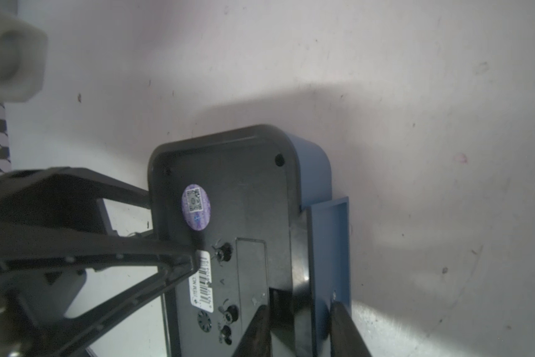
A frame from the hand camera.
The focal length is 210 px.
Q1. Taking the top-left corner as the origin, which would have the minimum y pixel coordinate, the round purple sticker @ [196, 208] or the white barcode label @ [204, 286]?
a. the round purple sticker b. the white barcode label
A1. a.

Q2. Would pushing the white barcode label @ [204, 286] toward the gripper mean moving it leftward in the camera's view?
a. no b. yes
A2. a.

